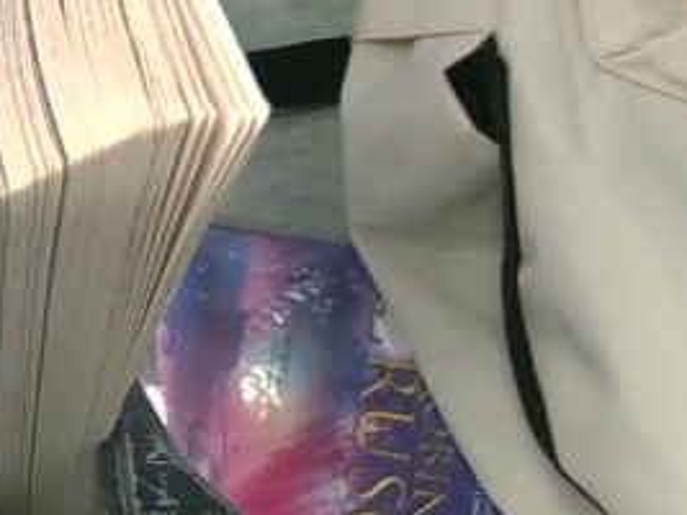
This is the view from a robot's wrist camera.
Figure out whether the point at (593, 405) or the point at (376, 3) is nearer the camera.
the point at (593, 405)

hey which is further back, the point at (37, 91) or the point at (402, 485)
the point at (402, 485)

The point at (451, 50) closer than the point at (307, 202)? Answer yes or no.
yes

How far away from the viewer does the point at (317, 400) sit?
0.419 m

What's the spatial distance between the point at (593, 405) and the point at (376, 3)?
0.161 m

